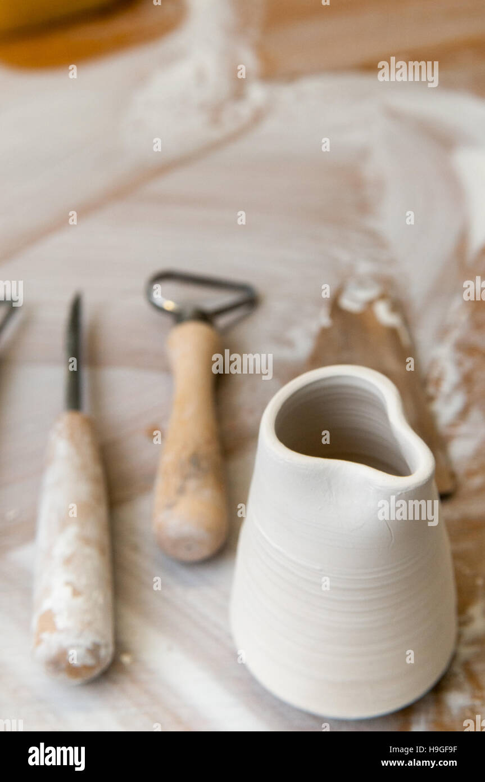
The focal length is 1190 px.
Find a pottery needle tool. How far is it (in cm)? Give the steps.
Position in the image: (73, 539)
Edge pixels: (73, 680), (76, 296)
Size in pixels = √((76 − 73)² + (680 − 296)²) = 384 px
Actual size ≈ 13.1 cm
Depth = focal length × actual size / size in pixels = 1190 × 13.1 / 384 = 40.6 cm
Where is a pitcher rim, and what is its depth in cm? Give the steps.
Position in the image: (392, 418)
Edge pixels: (275, 395), (433, 456)
Size in pixels = √((433 − 275)² + (456 − 395)²) = 169 px
Actual size ≈ 5.1 cm
Depth = focal length × actual size / size in pixels = 1190 × 5.1 / 169 = 35.9 cm
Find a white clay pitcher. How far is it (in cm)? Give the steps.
Position in the image: (343, 553)
Edge pixels: (334, 368), (352, 715)
Size in pixels = √((352 − 334)² + (715 − 368)²) = 347 px
Actual size ≈ 10.7 cm
Depth = focal length × actual size / size in pixels = 1190 × 10.7 / 347 = 36.7 cm
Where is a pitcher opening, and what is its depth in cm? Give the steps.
Position in the image: (342, 424)
Edge pixels: (284, 402), (408, 455)
Size in pixels = √((408 − 284)² + (455 − 402)²) = 135 px
Actual size ≈ 4.4 cm
Depth = focal length × actual size / size in pixels = 1190 × 4.4 / 135 = 38.8 cm
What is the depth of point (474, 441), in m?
0.472
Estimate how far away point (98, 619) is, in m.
0.391
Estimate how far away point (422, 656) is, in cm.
37.5
